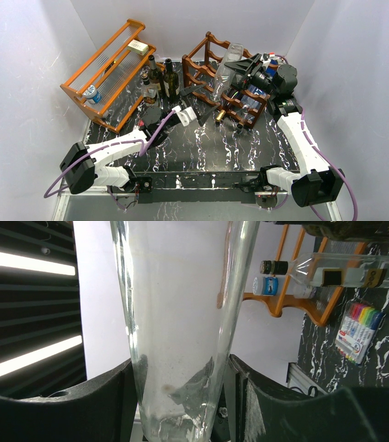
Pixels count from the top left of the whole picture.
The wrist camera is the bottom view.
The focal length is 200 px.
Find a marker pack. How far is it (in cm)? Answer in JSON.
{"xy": [360, 331], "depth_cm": 48.6}
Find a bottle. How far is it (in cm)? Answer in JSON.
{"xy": [179, 304], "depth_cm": 8.4}
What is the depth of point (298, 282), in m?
0.432
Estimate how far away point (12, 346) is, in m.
1.856
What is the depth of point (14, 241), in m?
1.811
